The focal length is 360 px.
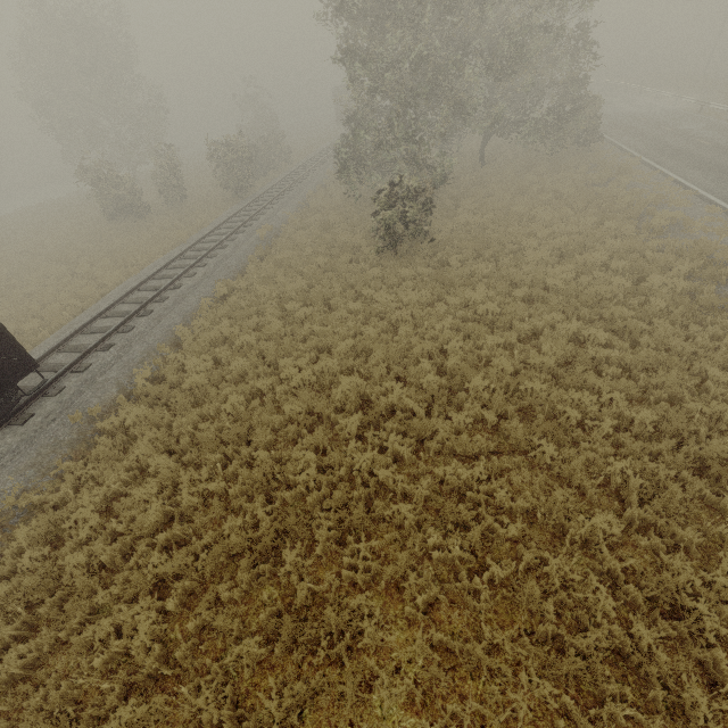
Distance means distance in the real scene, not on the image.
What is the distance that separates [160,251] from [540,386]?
20.1 m

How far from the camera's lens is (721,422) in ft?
22.7

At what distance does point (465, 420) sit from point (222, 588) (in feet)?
17.9

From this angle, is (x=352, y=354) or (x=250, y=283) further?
(x=250, y=283)

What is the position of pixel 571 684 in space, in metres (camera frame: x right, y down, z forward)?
(2.68, 4.13, 4.70)

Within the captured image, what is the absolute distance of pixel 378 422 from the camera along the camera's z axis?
333 inches

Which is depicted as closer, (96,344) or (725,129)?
(96,344)

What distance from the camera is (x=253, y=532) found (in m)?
6.91

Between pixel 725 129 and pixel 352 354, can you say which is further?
pixel 725 129

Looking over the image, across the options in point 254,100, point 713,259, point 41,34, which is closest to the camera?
point 713,259

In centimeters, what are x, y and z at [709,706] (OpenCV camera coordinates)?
(413, 410, 435)

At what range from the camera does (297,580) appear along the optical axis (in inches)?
234

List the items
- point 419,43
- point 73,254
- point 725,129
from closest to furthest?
point 419,43
point 73,254
point 725,129

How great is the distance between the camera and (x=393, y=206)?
1461 centimetres

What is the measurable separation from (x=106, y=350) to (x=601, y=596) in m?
13.7

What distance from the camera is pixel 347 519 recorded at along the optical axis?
6.31 m

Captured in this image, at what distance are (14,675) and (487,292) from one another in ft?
43.8

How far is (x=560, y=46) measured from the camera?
1983 cm

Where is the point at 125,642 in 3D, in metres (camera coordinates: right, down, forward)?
(-3.62, 4.23, 5.53)

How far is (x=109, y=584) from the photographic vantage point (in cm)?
654
